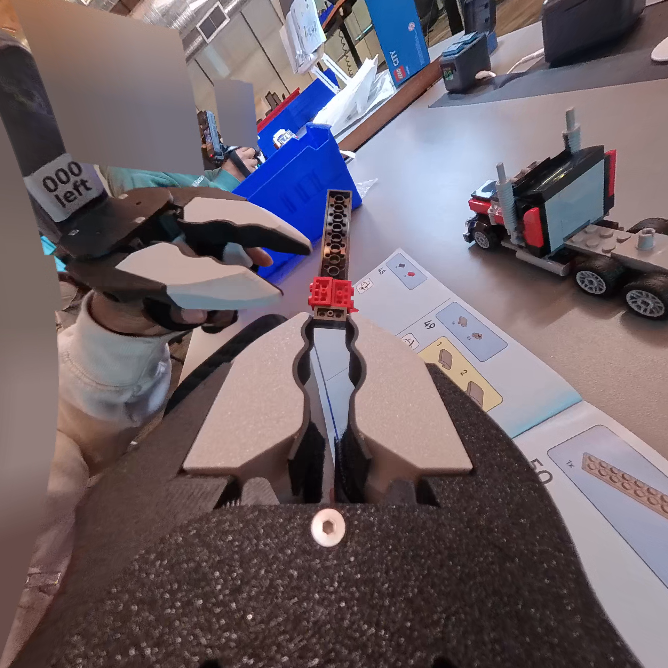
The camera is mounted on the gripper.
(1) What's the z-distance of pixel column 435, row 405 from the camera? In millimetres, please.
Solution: roughly 80 mm
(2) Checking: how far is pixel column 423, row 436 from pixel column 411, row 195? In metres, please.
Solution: roughly 0.340 m
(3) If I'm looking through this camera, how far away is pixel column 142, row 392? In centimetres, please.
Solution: roughly 25.8 cm
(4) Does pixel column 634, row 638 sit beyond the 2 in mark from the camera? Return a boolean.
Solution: true
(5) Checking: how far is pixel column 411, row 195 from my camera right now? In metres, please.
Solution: roughly 0.341 m
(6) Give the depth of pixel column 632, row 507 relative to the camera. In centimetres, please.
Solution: roughly 9.8 cm
